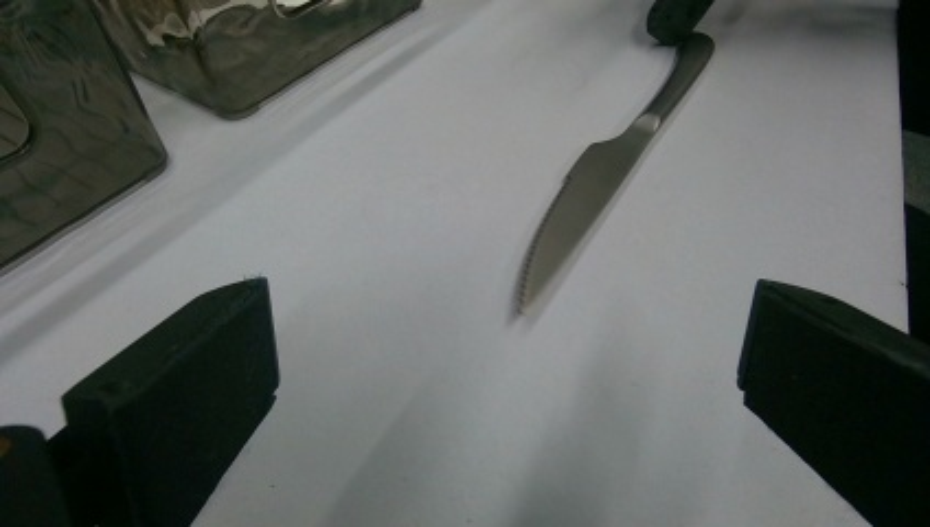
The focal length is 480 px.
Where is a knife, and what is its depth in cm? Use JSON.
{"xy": [599, 172], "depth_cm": 20.2}
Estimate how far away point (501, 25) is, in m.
0.280
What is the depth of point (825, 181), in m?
0.212
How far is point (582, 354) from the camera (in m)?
0.149
